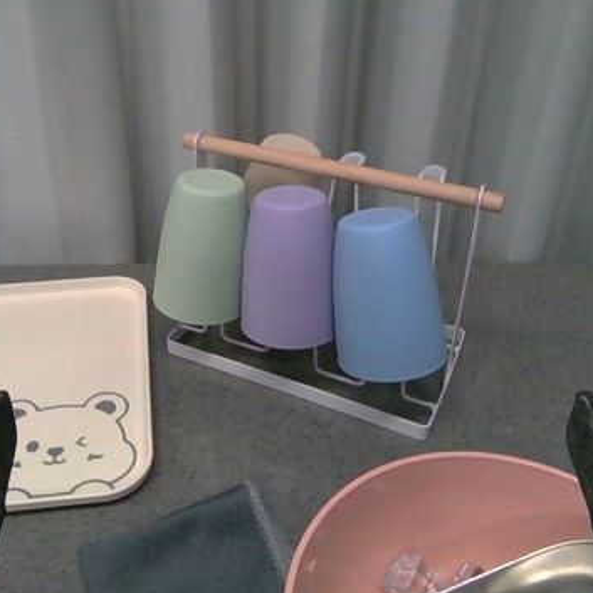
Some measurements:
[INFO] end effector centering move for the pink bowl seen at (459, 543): 11.8 centimetres to the right; 24.2 centimetres down
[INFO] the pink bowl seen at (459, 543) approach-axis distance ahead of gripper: 15.7 centimetres
